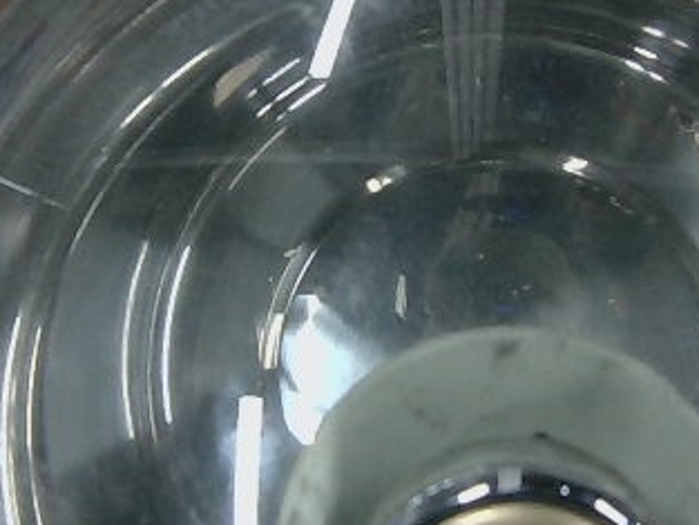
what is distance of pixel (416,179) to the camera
The camera is 10.9 inches from pixel (416,179).
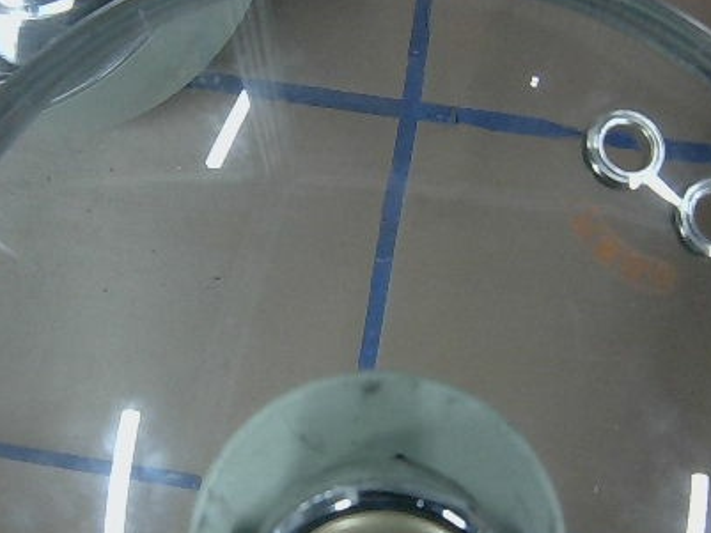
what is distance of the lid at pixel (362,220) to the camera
The camera is 18.2 inches from the lid at pixel (362,220).
